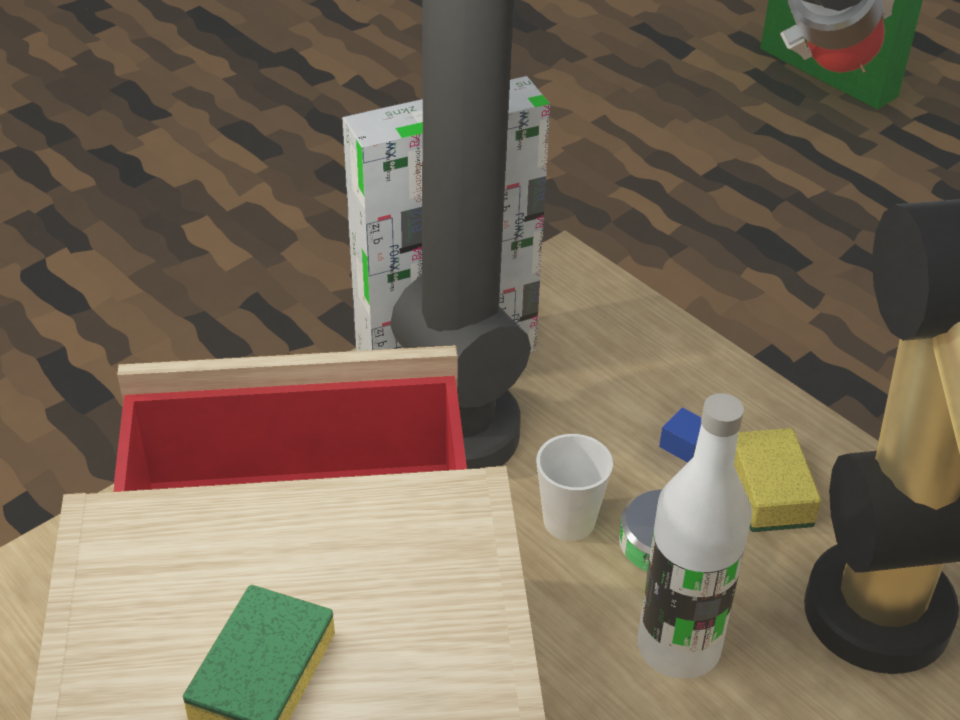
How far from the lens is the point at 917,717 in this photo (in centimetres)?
123.2

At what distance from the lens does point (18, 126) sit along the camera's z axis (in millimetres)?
3216

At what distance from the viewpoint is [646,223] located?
2993 millimetres

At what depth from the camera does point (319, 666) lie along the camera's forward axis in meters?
0.91

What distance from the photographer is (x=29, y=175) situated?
3.08 metres

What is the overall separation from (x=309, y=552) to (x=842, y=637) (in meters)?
0.53

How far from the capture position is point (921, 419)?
1113 millimetres

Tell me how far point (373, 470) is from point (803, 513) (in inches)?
17.03

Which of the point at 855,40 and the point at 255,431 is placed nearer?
the point at 255,431

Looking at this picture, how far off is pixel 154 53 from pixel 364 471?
2484 millimetres

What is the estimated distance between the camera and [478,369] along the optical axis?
133.5 centimetres

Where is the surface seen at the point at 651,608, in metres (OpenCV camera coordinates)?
(0.147, 0.213, 1.223)

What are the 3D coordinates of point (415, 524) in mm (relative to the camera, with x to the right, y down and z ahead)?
(-45, 115, 996)

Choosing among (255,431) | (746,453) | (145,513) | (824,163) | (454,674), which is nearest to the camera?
(454,674)

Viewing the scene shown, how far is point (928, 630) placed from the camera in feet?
4.12

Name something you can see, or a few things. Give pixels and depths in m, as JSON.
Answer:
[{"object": "sponge", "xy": [776, 480], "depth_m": 1.377}]

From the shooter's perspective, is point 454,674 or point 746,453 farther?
point 746,453

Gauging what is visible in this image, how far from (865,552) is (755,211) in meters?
1.93
